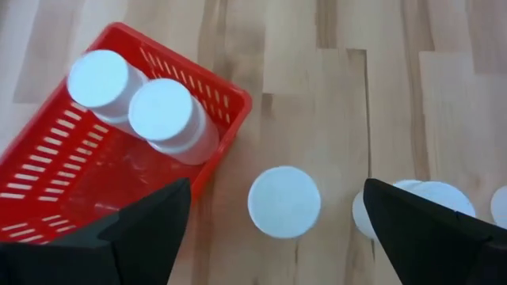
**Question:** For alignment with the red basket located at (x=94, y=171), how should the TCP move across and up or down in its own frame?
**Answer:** 0.141 m left / 0.035 m down

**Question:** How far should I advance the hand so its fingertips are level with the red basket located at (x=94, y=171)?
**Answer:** 0.090 m

